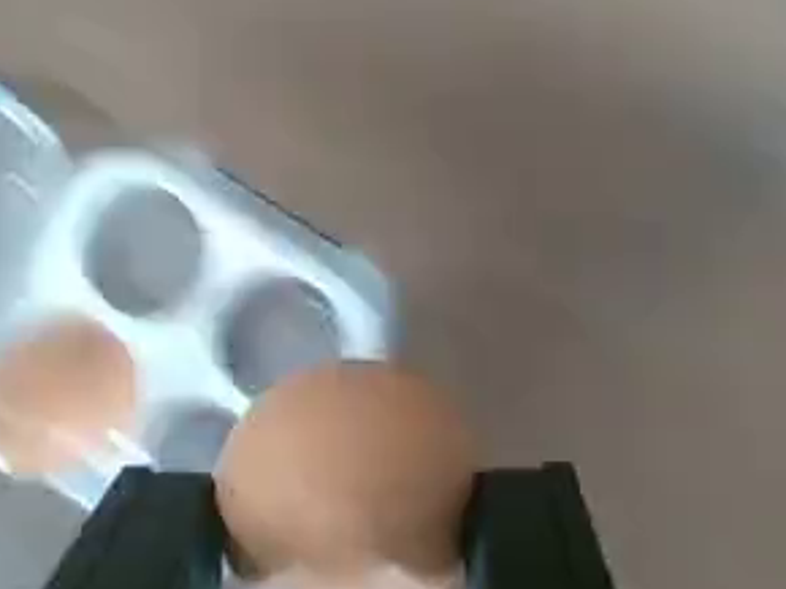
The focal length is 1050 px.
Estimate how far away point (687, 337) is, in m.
0.306
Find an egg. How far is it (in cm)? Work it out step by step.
Pixel: (342, 481)
Opposite edges: (218, 481), (463, 517)
Size in the image = sqrt((463 - 218)^2 + (517 - 481)^2) = 248 px
Actual size ≈ 3.1 cm
Depth = focal length * actual size / size in the image = 1050 * 3.1 / 248 = 13.1 cm
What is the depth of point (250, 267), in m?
0.291
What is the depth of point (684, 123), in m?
0.295
